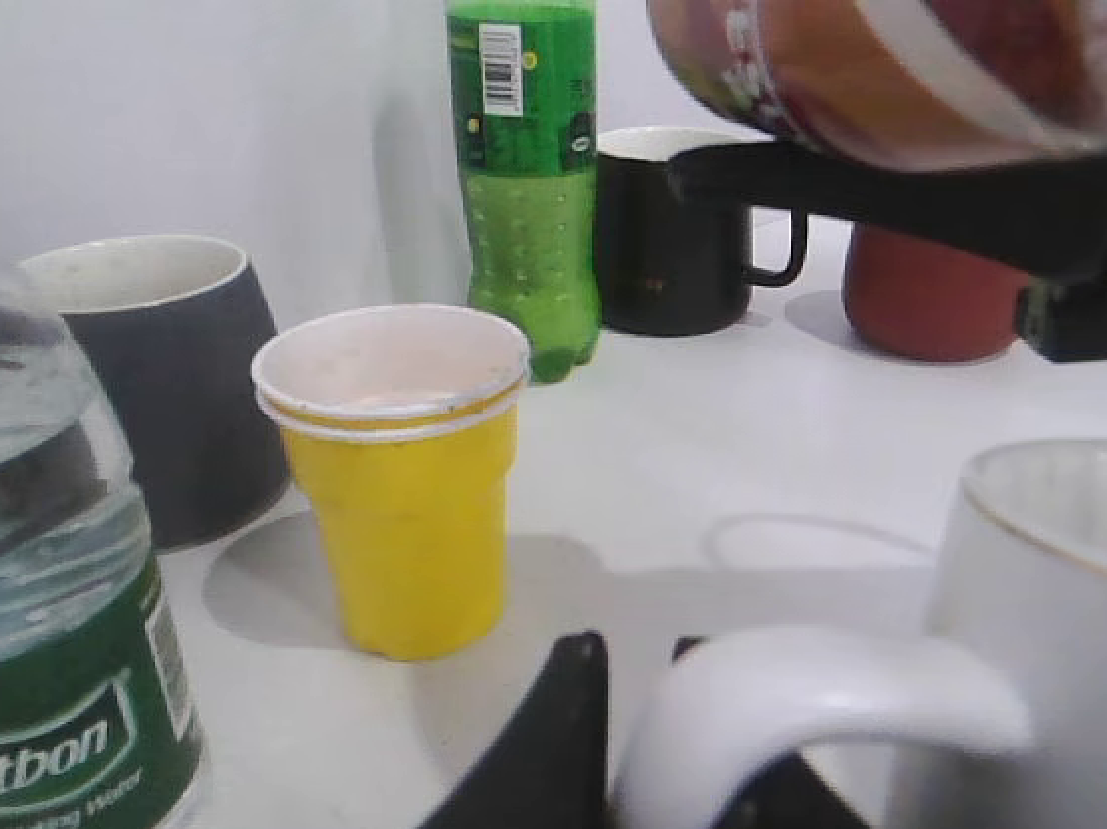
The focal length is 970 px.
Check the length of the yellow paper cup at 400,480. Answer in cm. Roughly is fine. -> 10 cm.
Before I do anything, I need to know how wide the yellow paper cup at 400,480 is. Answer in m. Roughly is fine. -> 0.06 m.
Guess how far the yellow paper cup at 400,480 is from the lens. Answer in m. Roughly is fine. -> 0.24 m.
